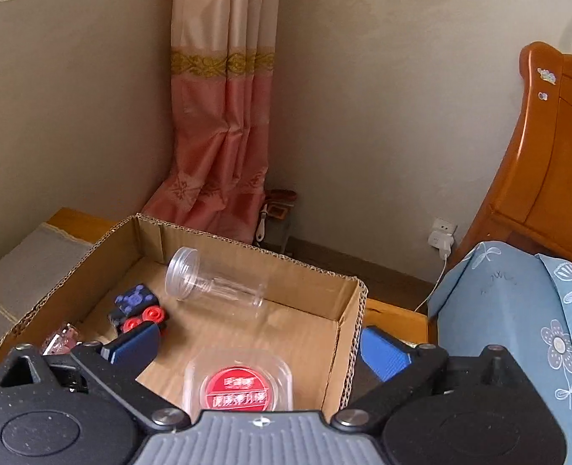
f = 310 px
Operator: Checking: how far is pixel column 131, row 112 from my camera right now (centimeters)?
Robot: 59.7 centimeters.
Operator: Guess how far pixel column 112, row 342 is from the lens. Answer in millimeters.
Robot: 92 millimeters.
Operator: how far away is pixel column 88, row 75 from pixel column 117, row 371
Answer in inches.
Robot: 23.0 inches.
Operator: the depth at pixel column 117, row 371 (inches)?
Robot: 2.7 inches.
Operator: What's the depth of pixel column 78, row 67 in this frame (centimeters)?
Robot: 40.3 centimeters.
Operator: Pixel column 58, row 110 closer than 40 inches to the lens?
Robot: Yep.
